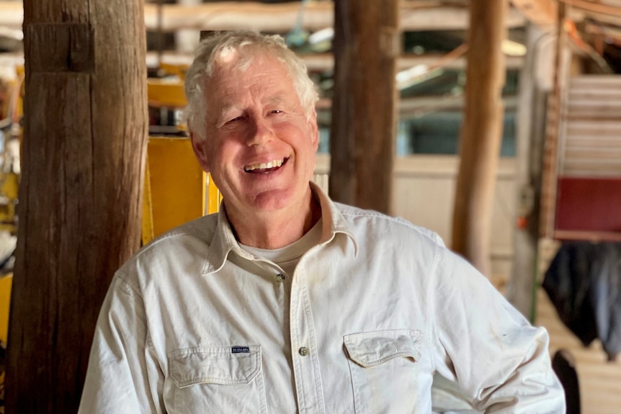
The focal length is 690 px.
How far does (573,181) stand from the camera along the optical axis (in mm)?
6156

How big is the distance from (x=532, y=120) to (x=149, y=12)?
11.7 feet

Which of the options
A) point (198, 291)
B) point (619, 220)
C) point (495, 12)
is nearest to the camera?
point (198, 291)

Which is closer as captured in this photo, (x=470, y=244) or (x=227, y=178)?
(x=227, y=178)

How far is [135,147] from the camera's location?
5.93 feet

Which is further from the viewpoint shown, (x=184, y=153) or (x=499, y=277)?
(x=499, y=277)

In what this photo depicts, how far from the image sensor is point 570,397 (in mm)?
2326

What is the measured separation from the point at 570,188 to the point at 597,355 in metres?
1.61

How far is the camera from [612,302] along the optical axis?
15.4 ft

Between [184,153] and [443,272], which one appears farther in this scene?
[184,153]

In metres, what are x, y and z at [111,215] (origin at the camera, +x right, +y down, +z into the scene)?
(-0.51, 0.02, 1.78)

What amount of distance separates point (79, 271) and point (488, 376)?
3.41 feet

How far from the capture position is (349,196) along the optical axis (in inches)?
156

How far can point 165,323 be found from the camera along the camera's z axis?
1.50 m

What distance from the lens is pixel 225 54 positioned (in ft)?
5.06

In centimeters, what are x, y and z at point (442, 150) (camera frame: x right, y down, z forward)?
(181, -78, 943)

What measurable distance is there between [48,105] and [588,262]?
4124 mm

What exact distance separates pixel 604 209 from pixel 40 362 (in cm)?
544

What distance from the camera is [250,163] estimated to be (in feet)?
5.02

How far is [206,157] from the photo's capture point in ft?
5.42

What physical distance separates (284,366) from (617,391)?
439 cm

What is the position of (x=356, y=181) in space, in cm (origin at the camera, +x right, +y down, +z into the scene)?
(26, -15, 395)

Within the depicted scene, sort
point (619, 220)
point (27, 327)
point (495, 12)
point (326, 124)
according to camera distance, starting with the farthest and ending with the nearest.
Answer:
point (326, 124) → point (619, 220) → point (495, 12) → point (27, 327)
